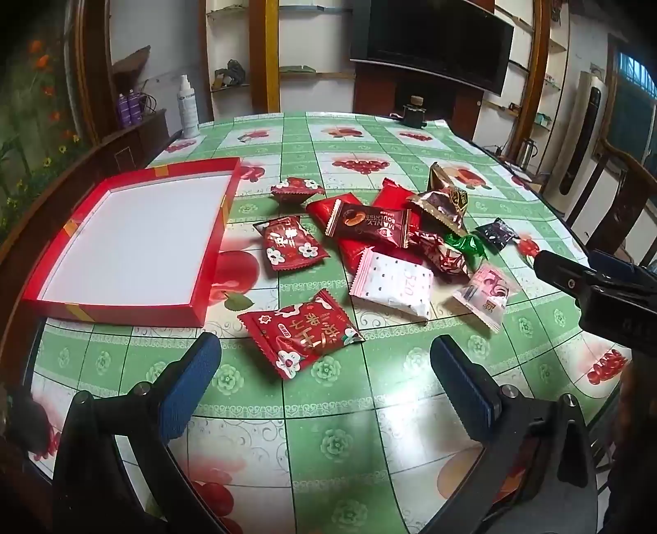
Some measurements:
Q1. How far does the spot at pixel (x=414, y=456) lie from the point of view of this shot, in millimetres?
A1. 120 mm.

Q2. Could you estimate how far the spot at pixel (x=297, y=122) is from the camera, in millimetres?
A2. That's 564 mm.

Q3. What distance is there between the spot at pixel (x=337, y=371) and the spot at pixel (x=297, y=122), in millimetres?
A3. 602 mm or so.

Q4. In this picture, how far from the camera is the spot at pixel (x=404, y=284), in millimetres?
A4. I'd estimate 195 mm.

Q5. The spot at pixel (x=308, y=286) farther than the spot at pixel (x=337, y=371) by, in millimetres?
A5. by 50 mm

